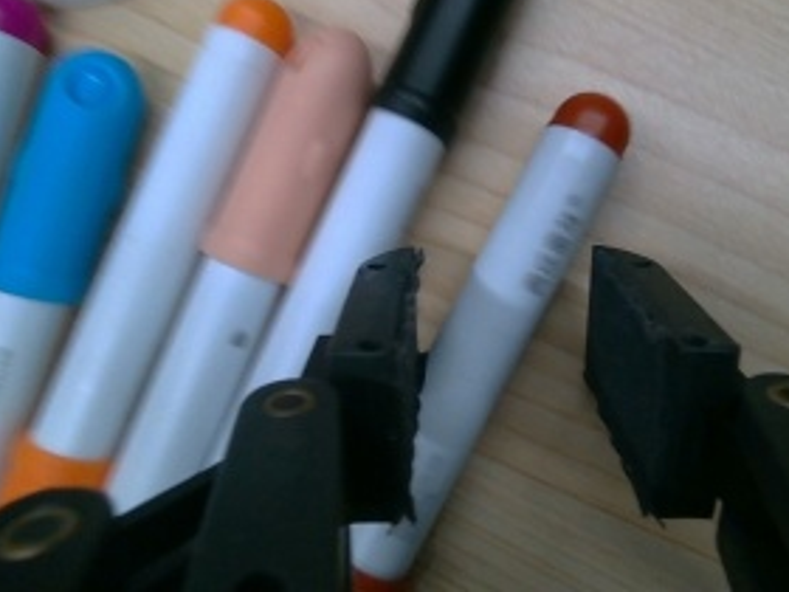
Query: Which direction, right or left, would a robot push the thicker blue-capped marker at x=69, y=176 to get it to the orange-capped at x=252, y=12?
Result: right
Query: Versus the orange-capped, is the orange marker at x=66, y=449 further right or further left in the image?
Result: left
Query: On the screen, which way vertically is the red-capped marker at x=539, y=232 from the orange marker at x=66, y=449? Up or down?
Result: up
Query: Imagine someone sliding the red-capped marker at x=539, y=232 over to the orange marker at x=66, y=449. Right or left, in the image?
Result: left
